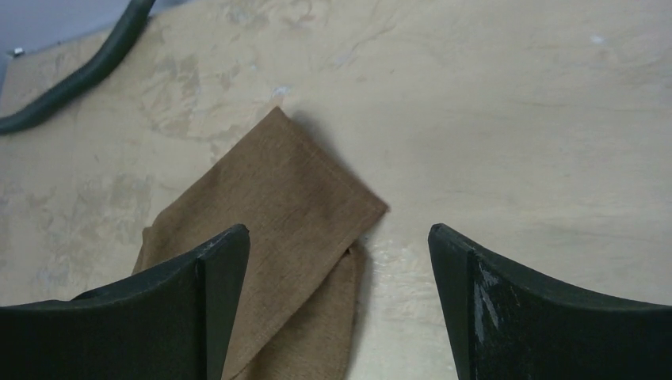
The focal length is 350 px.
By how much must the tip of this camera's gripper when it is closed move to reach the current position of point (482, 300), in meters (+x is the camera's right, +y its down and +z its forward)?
(0.040, 0.014, -0.055)

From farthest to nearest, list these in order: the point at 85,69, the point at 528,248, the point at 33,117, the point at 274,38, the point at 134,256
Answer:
the point at 33,117, the point at 85,69, the point at 134,256, the point at 274,38, the point at 528,248

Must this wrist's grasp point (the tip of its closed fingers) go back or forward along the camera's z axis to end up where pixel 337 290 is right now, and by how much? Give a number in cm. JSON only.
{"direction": "forward", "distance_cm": 12.5}

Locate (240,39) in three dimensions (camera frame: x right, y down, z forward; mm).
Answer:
(-110, -169, 370)

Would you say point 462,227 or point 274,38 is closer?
point 462,227

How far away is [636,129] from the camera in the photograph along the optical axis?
218 millimetres

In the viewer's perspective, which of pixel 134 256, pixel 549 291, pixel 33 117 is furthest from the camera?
pixel 33 117

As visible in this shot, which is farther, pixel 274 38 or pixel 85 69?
pixel 85 69

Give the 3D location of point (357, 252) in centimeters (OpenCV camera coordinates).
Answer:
(1.1, 4.4, 27.0)

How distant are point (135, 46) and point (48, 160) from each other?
206 mm

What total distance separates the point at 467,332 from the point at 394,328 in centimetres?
16.1

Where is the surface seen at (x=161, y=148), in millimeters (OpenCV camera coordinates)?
(-206, -54, 389)

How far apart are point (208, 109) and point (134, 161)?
0.392ft

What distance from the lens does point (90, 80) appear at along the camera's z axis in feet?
1.470

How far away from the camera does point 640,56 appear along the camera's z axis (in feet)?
0.734

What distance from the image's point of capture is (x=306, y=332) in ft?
0.919

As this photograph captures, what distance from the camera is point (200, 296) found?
97 millimetres

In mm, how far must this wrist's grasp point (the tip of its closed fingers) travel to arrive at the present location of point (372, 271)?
131

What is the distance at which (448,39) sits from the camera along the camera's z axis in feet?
0.911

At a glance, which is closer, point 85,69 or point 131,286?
point 131,286

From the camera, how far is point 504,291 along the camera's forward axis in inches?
3.21

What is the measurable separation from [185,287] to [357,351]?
0.675ft

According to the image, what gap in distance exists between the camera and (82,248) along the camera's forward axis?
0.415 meters

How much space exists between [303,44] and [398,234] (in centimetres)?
20.7

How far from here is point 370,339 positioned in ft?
0.857

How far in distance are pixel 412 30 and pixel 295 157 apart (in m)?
0.147

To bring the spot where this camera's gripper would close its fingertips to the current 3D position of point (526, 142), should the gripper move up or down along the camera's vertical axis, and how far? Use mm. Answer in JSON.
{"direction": "up", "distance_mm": 53}
